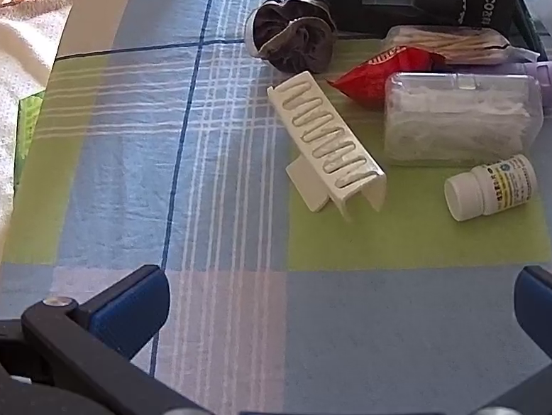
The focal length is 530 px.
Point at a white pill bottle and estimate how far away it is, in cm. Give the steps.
Pixel: (489, 187)
Edges: (484, 164), (498, 212)
Apparent size = sqrt((498 - 484)^2 + (212 - 164)^2) = 50 px
Actual size: about 2.7 cm
Distance = focal length * actual size / apparent size = 530 * 2.7 / 50 = 28.6 cm
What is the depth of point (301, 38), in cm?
32.3
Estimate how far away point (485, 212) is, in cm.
28.0
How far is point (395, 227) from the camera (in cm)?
29.2
